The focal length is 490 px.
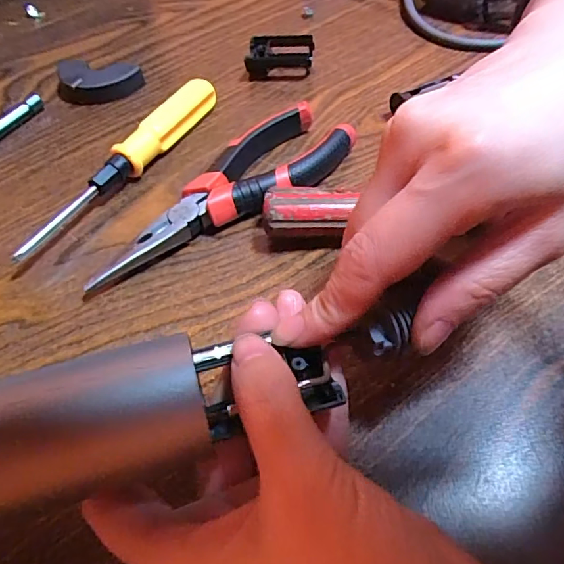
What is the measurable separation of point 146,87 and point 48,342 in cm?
19.8

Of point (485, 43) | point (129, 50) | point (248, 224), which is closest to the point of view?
point (248, 224)

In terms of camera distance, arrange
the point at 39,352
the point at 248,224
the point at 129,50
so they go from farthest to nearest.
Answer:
the point at 129,50, the point at 248,224, the point at 39,352

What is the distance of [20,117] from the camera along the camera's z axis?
1.052ft

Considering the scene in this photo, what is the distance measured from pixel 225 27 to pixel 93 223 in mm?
211

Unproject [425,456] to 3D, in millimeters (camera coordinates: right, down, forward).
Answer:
(52, 63, 179)

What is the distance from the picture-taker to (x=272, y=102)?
31.8cm

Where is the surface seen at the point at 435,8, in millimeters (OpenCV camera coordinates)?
(113, -202, 363)

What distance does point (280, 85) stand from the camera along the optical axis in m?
0.330

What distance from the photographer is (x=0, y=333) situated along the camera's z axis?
22.6 centimetres

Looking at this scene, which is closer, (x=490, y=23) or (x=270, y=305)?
(x=270, y=305)

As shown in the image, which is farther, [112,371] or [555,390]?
[555,390]

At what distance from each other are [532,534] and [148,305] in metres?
0.174

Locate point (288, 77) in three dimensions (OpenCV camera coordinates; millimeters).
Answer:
(5, -140, 336)

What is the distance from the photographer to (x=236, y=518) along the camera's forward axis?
5.05 inches

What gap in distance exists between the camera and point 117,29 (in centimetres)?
38.9

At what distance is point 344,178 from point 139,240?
0.374ft

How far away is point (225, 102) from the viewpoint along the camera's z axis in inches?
12.66

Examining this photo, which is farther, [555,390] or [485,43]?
[485,43]

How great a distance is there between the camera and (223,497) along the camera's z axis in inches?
5.80

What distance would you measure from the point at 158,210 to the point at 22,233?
0.240 feet

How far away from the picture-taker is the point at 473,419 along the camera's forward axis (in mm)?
185

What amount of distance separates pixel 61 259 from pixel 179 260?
0.201 ft
